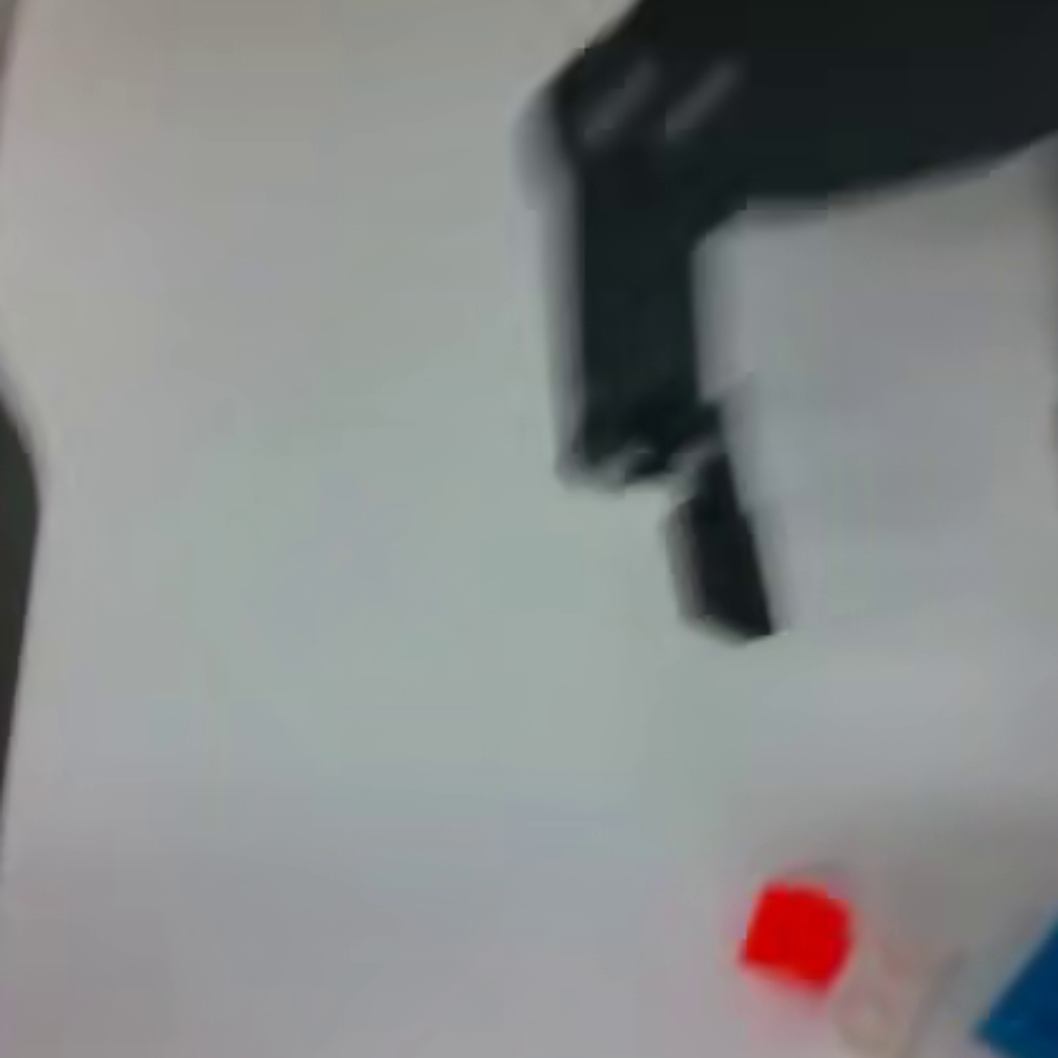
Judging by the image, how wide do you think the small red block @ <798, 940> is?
It's about 1.8 centimetres across.
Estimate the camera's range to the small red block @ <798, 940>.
Depth: 28.0 centimetres.
